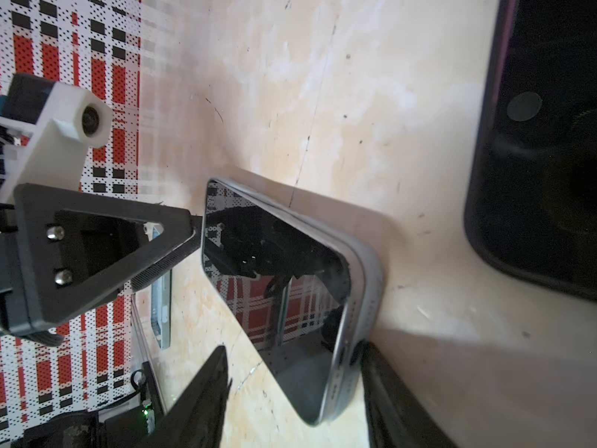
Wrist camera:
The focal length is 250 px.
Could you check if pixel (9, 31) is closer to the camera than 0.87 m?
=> Yes
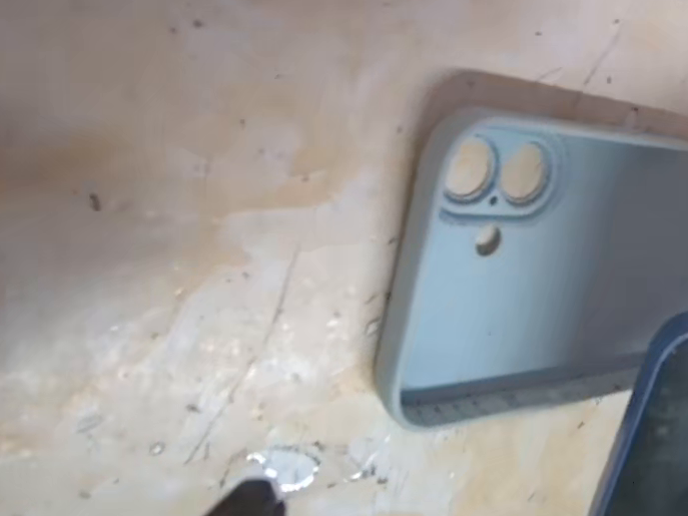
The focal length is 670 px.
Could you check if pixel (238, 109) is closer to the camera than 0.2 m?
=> Yes
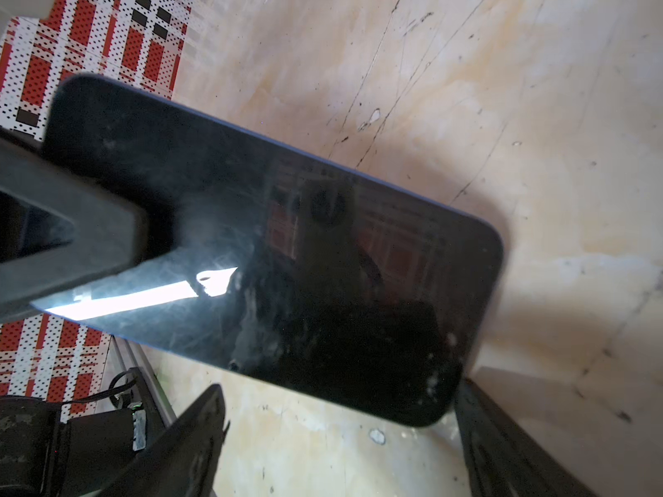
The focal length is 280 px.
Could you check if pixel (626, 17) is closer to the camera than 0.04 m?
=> No
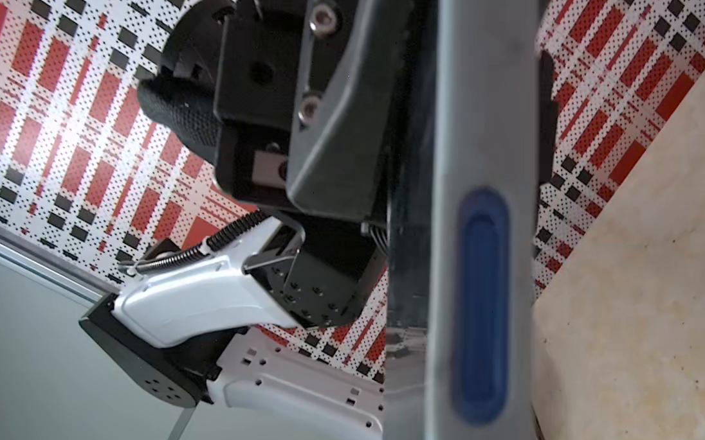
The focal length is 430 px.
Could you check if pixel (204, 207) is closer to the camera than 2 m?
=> Yes
